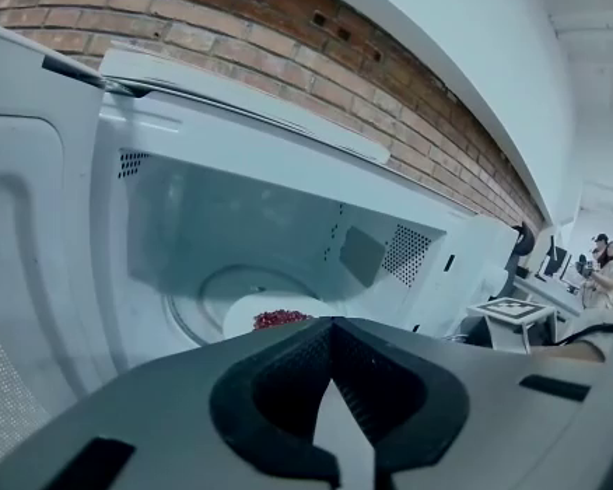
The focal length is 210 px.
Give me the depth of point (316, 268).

~44.3 cm.

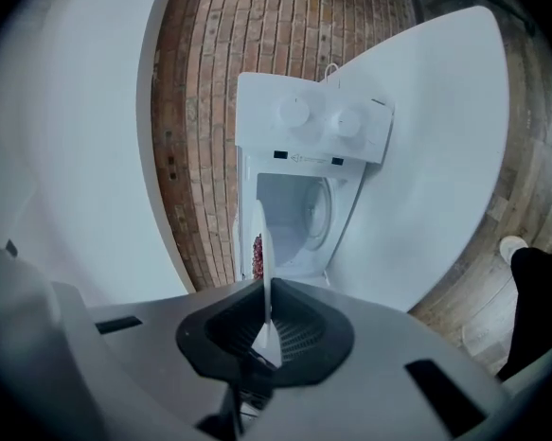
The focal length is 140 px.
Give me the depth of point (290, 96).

~14.1 cm.

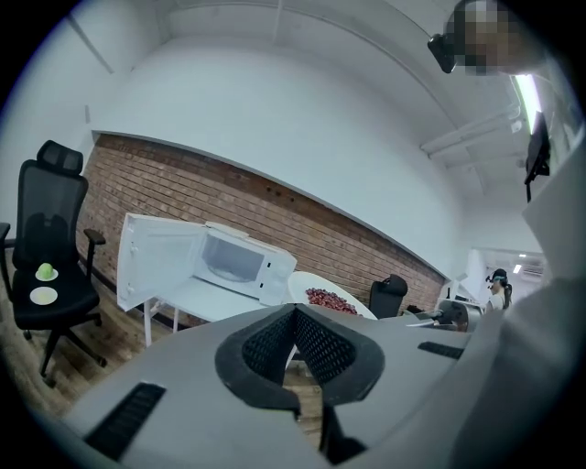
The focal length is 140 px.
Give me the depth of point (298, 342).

~9.5 cm.

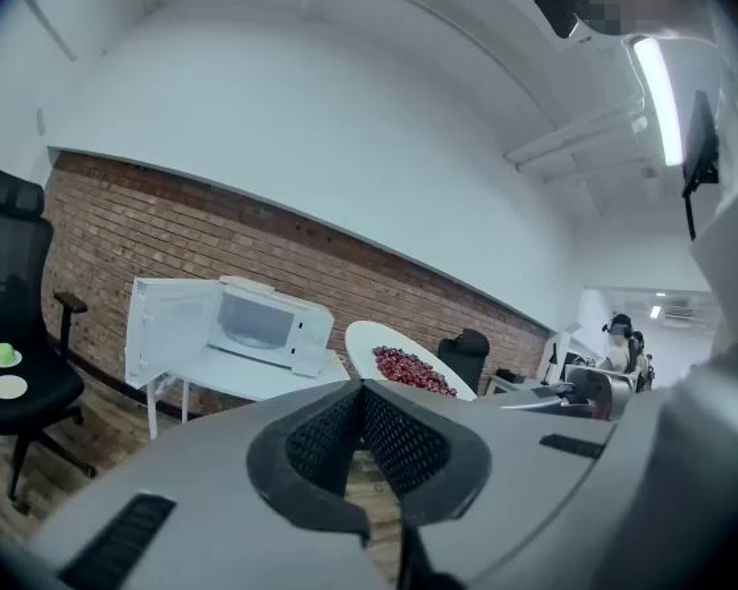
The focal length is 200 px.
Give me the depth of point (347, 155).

~96.4 cm.

